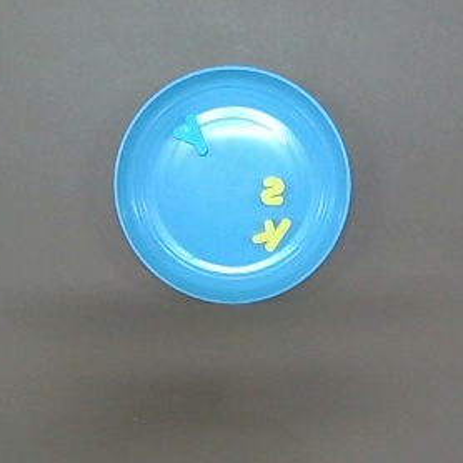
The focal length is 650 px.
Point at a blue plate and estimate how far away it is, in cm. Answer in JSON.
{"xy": [230, 172], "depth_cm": 55.4}
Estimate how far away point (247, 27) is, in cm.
53.9
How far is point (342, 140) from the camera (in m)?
0.559
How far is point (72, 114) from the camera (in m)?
0.547
